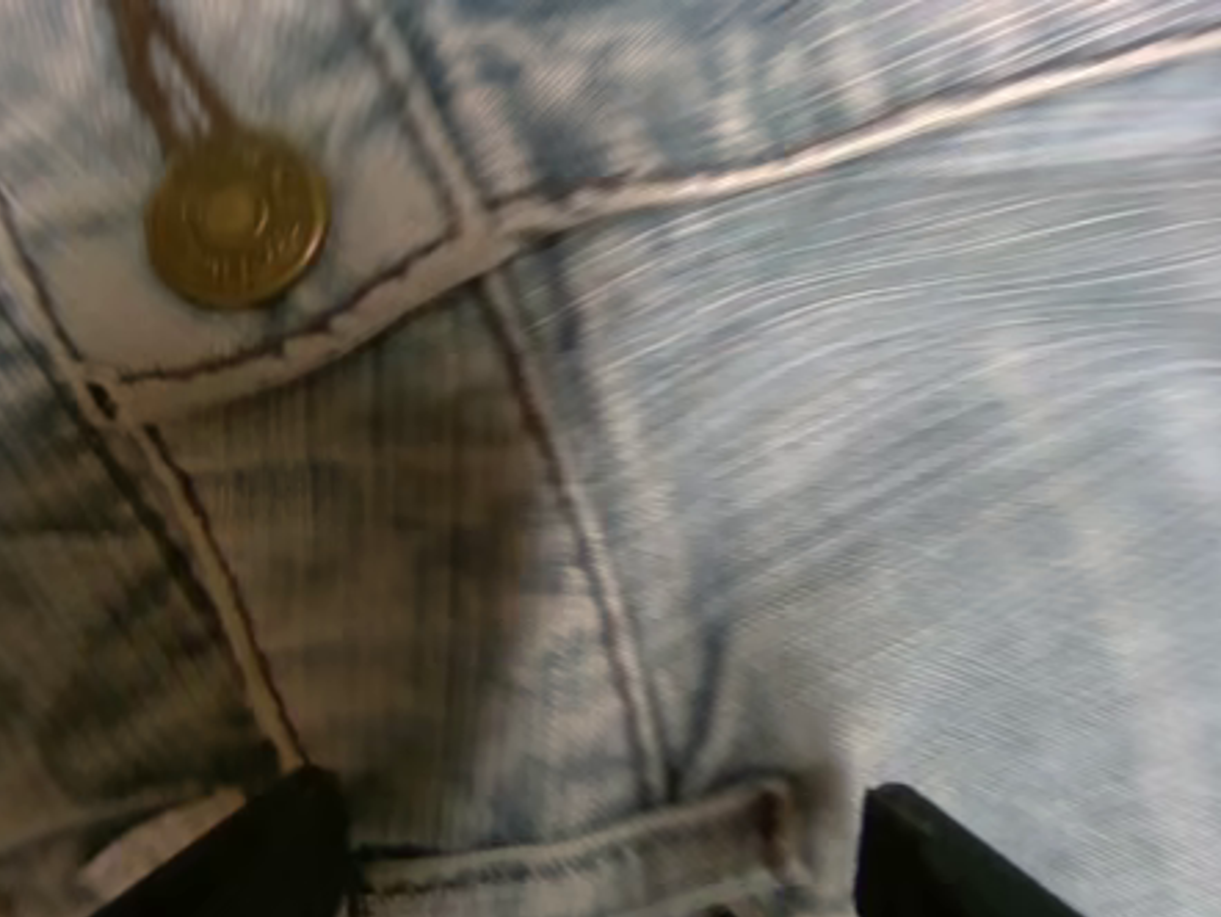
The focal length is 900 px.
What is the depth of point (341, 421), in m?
0.098
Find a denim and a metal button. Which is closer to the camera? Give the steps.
Denim: pixel (838, 426), depth ≈ 11.5 cm
Metal button: pixel (236, 208), depth ≈ 9.2 cm
Compare the depths: 9.2 < 11.5
Answer: metal button
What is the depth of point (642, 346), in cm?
10.7
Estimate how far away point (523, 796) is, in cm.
11.4
